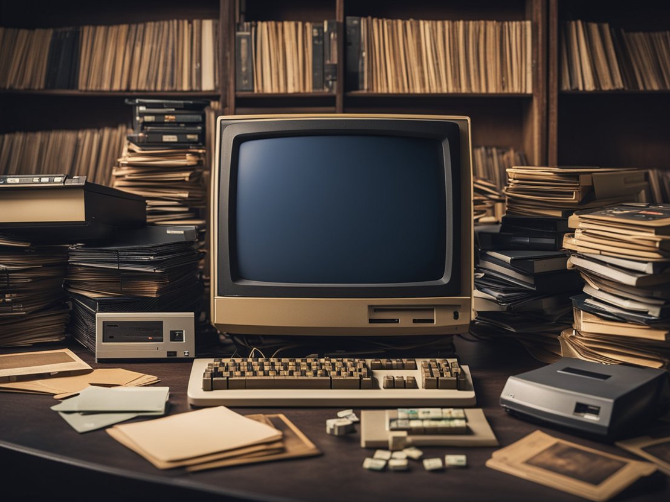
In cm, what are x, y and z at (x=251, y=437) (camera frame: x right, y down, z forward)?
(-11, 25, 90)

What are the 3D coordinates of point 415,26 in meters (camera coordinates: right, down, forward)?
(0.32, -0.88, 2.61)

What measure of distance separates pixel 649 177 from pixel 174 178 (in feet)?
6.28

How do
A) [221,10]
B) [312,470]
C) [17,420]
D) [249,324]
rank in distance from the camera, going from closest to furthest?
[312,470] < [17,420] < [249,324] < [221,10]

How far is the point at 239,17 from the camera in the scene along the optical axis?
265 cm

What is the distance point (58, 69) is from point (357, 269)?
1890 millimetres

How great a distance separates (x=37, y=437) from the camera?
93 cm

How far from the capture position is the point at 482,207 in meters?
2.06

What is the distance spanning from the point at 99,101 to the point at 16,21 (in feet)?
1.53

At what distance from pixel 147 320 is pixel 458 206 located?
655mm

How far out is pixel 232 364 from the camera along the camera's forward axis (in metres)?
1.14

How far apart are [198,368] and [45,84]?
6.25ft

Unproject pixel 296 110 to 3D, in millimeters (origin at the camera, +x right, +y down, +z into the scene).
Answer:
(-162, -590, 2790)

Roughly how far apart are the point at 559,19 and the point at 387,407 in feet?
7.08

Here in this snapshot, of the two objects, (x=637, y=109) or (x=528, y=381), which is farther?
(x=637, y=109)

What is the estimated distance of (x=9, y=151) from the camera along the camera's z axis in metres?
2.64

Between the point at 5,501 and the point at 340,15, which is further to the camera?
the point at 340,15

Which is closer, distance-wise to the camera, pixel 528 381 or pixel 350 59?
pixel 528 381

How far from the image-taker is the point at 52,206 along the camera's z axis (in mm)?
1373

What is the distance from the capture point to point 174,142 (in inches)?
80.3

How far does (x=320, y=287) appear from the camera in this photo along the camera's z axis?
129 centimetres

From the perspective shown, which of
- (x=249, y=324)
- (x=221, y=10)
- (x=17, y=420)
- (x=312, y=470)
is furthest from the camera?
(x=221, y=10)

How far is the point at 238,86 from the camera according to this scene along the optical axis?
2.59m
